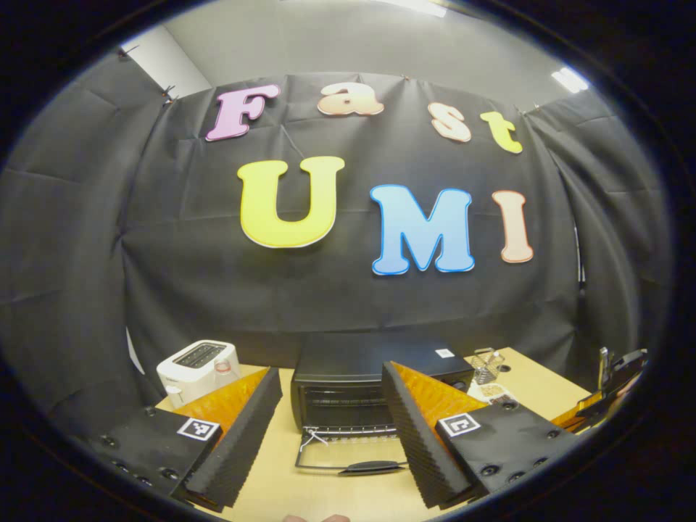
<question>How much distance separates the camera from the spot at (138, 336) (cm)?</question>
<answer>Close to 59.2 cm.</answer>
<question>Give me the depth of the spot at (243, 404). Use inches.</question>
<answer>It's about 3.4 in away.</answer>
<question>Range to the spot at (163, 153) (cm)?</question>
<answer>Roughly 60.3 cm.</answer>
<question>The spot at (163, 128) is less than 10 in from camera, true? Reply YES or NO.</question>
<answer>NO</answer>
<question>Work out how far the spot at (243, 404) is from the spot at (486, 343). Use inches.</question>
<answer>Looks like 37.2 in.</answer>
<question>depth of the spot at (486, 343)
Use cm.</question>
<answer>It's about 74.9 cm away.</answer>
